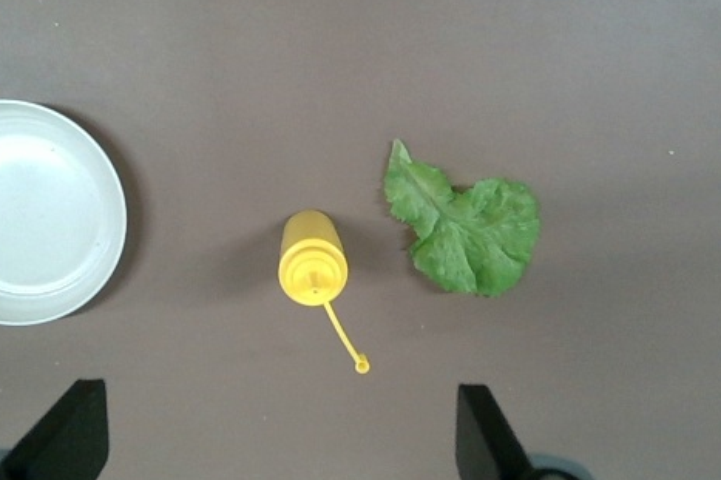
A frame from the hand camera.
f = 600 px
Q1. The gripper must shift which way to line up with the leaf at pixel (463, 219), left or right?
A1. That's right.

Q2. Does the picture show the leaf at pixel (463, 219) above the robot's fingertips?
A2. Yes.

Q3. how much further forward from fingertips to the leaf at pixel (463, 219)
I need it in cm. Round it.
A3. 38 cm.

